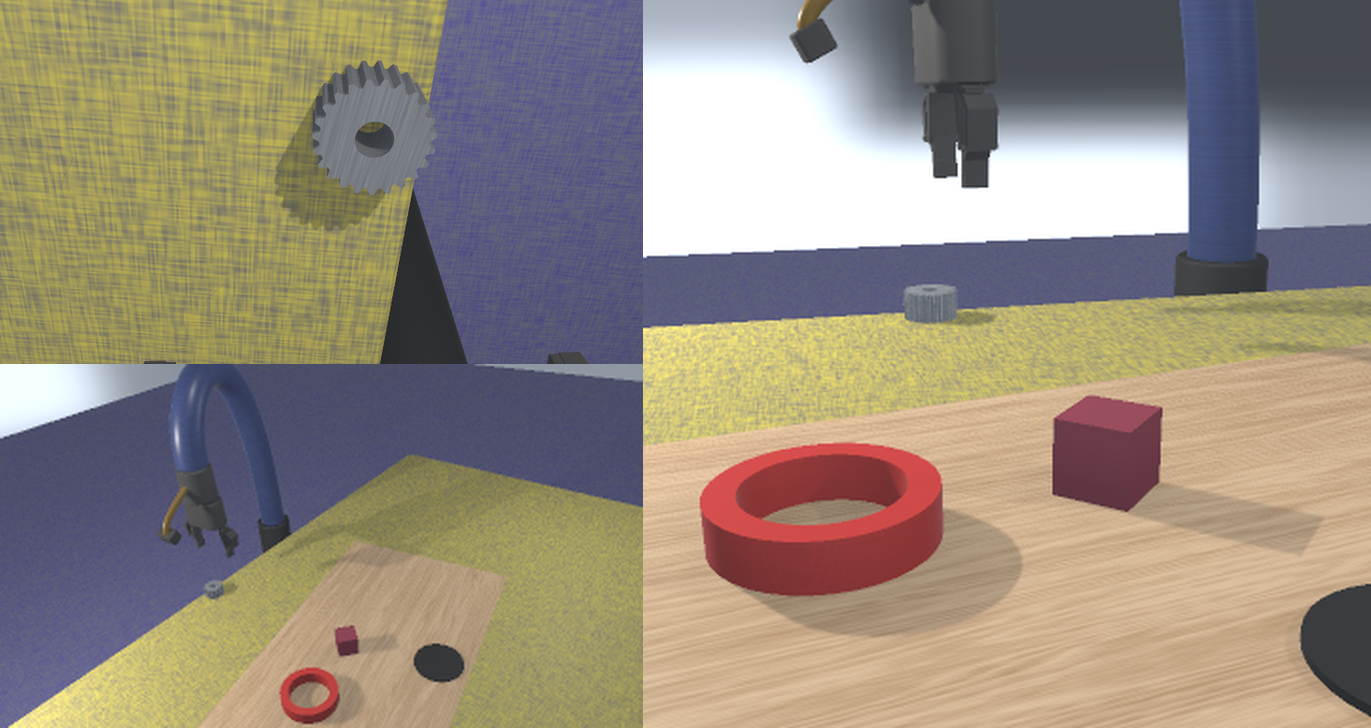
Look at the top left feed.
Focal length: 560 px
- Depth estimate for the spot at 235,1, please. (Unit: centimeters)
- 20.0 centimeters
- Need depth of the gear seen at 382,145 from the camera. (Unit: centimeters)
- 20.9 centimeters
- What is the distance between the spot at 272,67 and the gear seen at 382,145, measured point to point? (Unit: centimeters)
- 5.0 centimeters
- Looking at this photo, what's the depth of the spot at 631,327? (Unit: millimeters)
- 1150 millimeters
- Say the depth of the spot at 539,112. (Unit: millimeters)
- 937 millimeters
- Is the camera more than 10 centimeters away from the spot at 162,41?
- yep
